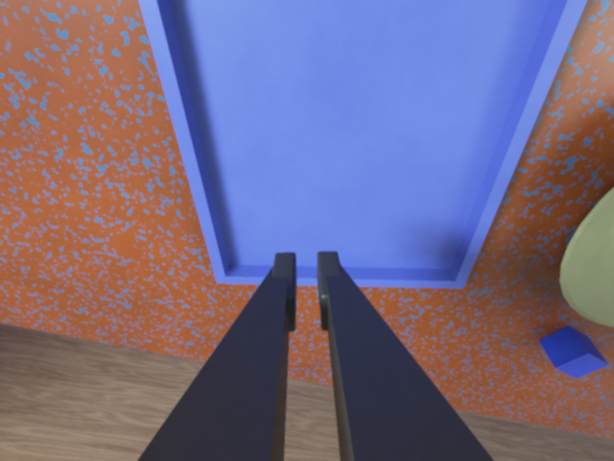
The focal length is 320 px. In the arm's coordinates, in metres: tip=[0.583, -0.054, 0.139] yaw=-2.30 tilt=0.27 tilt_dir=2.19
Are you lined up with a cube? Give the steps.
Cube: pixel (573, 352)
Going straight down, the gripper lands at: (313, 161)
Offset right in the image: about 0.197 m
Offset up in the image: about -0.148 m
Image right, in the arm's axes = (cos(yaw), sin(yaw)) = (cos(-2.30), sin(-2.30)) = (-0.666, -0.746)
Image up, in the arm's axes = (-sin(yaw), cos(yaw)) = (0.746, -0.666)
Move = offset right * image right + offset up * image up = 0.197 * (-0.666, -0.746) + (-0.148) * (0.746, -0.666) = (-0.242, -0.048) m
Goal = tip + move = (0.583, -0.054) + (-0.242, -0.048) = (0.341, -0.102) m
Distance to move = sqrt((-0.242)^2 + (-0.048)^2) = 0.247 m
Lined up (within 0.02 m)? 0.247 >= 0.02, so no
